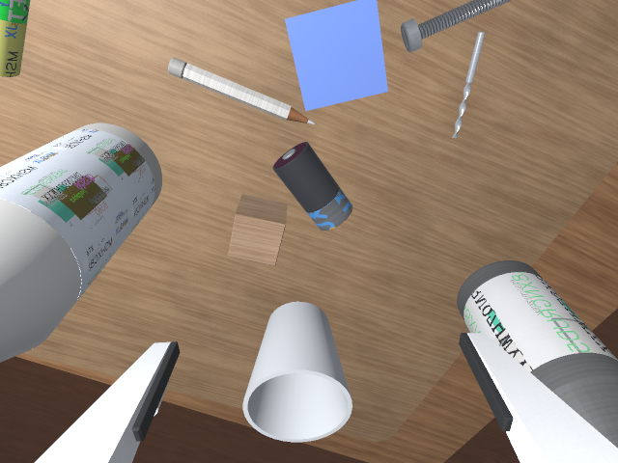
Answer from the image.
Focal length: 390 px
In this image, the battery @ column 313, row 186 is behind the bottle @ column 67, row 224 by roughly 73 mm.
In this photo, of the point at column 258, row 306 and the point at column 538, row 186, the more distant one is the point at column 258, row 306.
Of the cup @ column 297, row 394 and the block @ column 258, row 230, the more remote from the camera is the cup.
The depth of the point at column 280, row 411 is 272 mm.
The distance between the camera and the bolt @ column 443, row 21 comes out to 201 mm.
